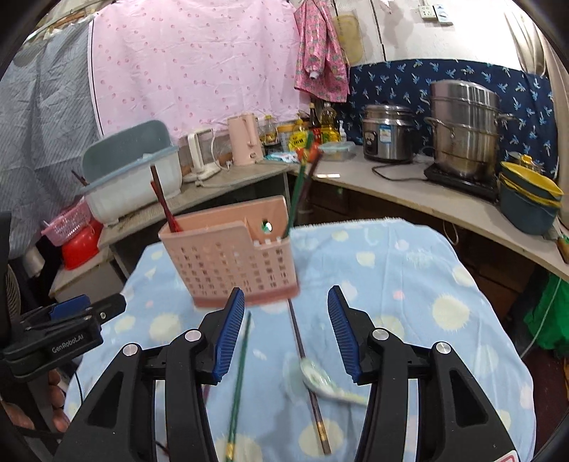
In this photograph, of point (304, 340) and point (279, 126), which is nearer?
point (304, 340)

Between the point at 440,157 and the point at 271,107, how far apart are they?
0.934 metres

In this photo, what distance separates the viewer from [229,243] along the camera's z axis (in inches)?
10.96

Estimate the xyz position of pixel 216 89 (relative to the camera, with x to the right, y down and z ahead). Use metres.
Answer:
(-0.339, -0.732, 0.861)

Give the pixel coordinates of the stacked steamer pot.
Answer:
(466,132)

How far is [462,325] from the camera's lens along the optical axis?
0.216 metres

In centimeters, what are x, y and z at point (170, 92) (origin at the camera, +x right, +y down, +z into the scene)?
(-51.6, -65.8, 72.6)

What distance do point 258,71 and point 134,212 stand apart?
37.62 inches

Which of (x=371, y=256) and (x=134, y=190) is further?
(x=134, y=190)

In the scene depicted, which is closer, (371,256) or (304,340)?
(304,340)

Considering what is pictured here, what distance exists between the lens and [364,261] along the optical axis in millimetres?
364

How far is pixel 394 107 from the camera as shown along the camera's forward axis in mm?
702

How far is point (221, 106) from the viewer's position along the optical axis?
3.005 ft

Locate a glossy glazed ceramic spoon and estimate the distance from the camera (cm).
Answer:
(320, 381), 20.6 cm

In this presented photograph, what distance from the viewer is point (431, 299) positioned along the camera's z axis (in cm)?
27.1

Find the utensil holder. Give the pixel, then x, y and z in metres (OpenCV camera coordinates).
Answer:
(228, 256), at (-0.077, 0.023, 0.289)

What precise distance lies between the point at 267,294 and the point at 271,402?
0.165 meters

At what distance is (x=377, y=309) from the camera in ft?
0.947

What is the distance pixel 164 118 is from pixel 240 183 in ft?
1.665

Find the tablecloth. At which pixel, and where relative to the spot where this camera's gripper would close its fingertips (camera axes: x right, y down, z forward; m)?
[408,284], offset (0.193, 0.036, 0.177)

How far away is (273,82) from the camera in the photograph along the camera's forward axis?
1039mm
